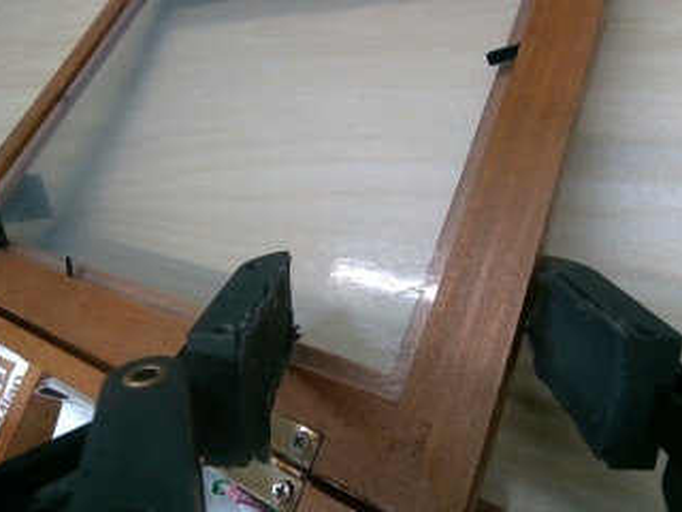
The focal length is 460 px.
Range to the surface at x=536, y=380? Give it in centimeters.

11.6 cm

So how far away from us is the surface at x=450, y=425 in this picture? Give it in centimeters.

7.7 cm

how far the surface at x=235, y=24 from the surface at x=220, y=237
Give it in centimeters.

11.8 cm

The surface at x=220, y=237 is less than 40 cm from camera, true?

yep

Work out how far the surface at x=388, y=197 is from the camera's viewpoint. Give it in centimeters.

16.1 cm

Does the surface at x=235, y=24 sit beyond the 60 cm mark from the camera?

nope

